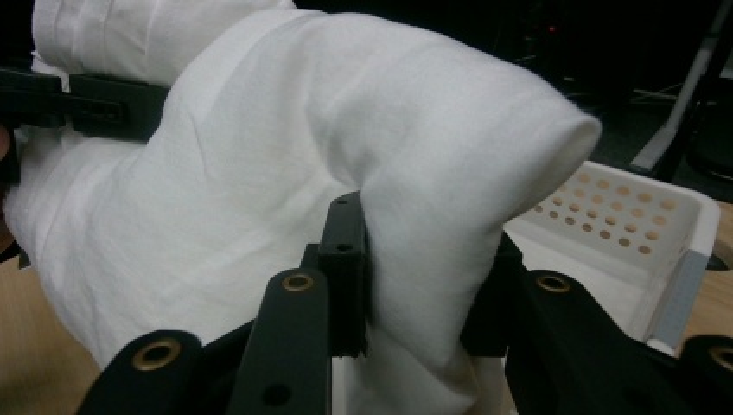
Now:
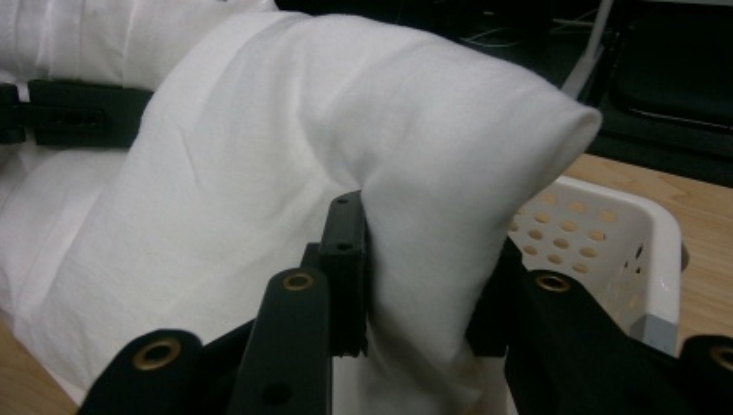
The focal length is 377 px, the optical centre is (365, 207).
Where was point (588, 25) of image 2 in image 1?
[671, 97]
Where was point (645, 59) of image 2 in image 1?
[727, 128]
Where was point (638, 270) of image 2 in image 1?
[687, 237]
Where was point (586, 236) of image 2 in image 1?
[650, 222]
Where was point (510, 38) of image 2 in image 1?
[589, 103]
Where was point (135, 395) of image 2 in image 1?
on the gripper
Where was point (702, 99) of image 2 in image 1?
out of view
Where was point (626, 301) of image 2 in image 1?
[676, 257]
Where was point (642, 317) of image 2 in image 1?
[685, 254]
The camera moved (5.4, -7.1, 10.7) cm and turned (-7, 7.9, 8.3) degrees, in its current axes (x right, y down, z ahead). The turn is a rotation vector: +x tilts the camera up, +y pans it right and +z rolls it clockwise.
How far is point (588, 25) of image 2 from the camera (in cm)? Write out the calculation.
Same point in image 1: (671, 97)
Lens distortion: small
Without the rotation = (671, 97) rotated by (7, -7.9, -8.3) degrees = (585, 20)
Shift in y = 20 − 25 = -5 px, too small to triangulate
Depth ≈ 153.9 cm
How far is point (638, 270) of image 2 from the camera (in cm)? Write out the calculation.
Same point in image 1: (687, 237)
Lens distortion: small
Without the rotation = (687, 237) rotated by (7, -7.9, -8.3) degrees = (605, 151)
Shift in y = 151 − 270 = -119 px
Pixels from centre = 151 − 207 = -56 px
Depth = (focal length × move down − pixels from centre × move ahead) ÷ shift = (377 × (-7.1) − (-56) × 10.7) ÷ (-119) = (-2676.7 − (-599.2)) ÷ (-119) = -2077.5 ÷ (-119) = 17.5 cm
